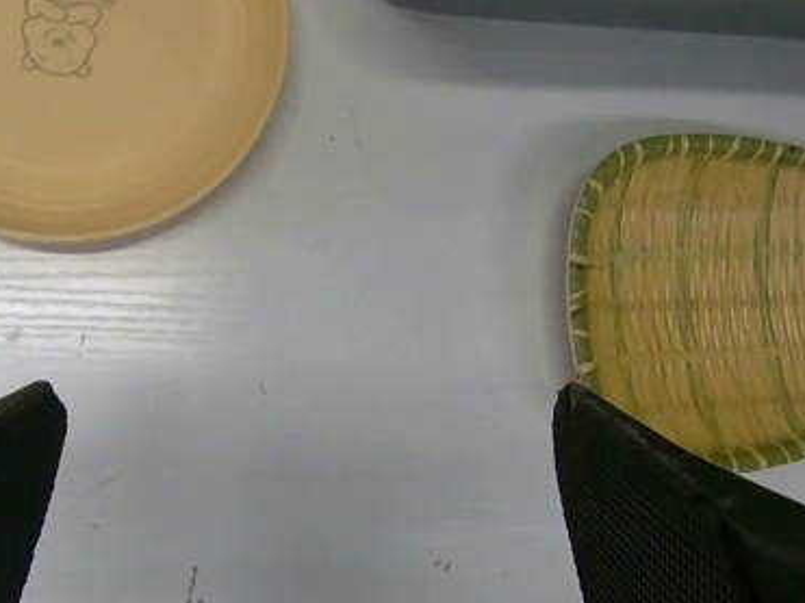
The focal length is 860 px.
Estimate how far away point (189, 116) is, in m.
0.393
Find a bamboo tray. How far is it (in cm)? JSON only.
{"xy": [743, 313], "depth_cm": 44.7}
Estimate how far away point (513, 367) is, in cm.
42.4
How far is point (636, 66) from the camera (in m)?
0.452
